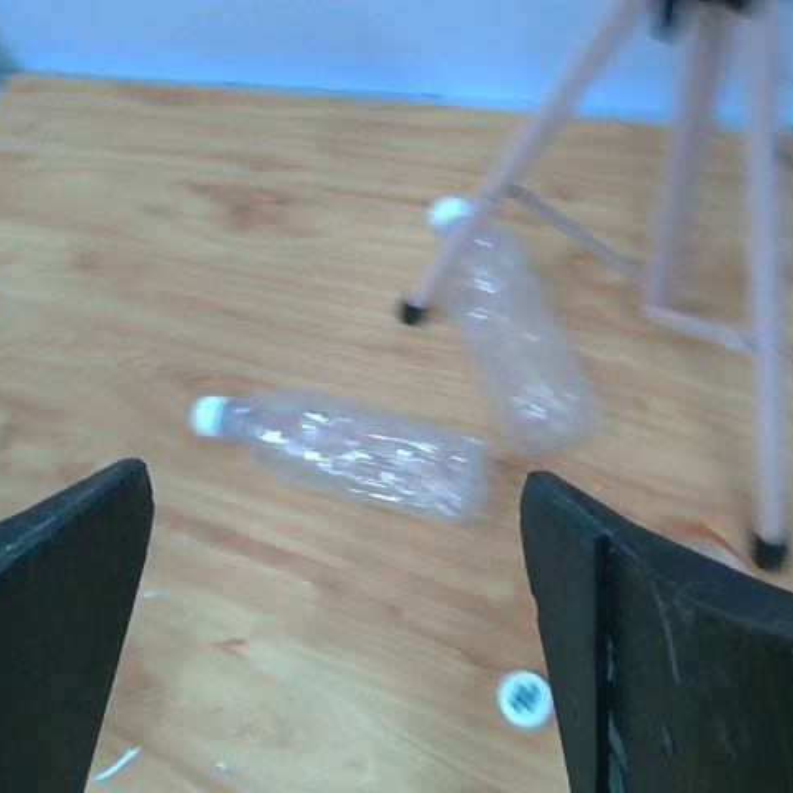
Q1. Moving the white cap at [526, 694] horizontally to reach the bottle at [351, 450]: right or left?
A1. left

Q2. Moving the bottle toward the white cap at [526, 694]: up or down, as seen in the picture?
A2. down

